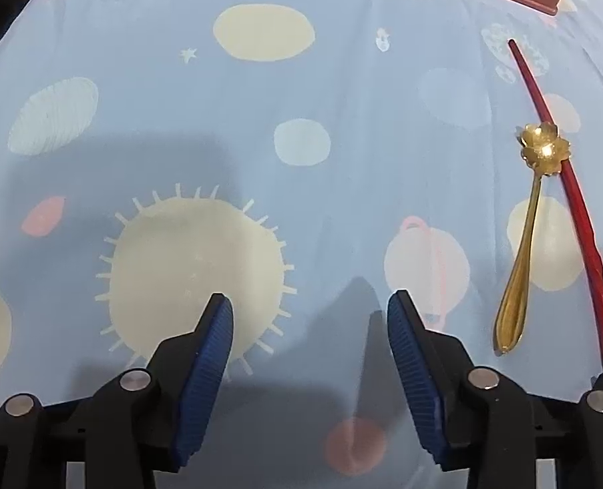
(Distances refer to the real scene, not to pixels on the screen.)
Distance, pixel (552,87) to pixel (9,208)? Round it. Say it as you would aloud.
Twenty-nine centimetres.
Distance, pixel (70,253) to pixel (65,362)? Round it. Say it as you would aloud.
Four centimetres.
Distance, pixel (256,188) to pixel (485,103)? Round it. Say it as you would aloud.
Thirteen centimetres.
